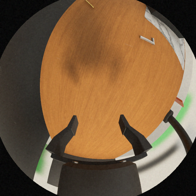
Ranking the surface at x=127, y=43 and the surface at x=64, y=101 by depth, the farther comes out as the surface at x=64, y=101.
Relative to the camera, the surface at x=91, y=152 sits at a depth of 0.359 m.
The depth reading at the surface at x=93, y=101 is 0.176 m.
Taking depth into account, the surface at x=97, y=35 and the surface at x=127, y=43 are 0.077 m apart.
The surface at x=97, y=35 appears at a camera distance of 0.103 m.
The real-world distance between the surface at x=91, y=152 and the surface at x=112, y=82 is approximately 0.489 m.
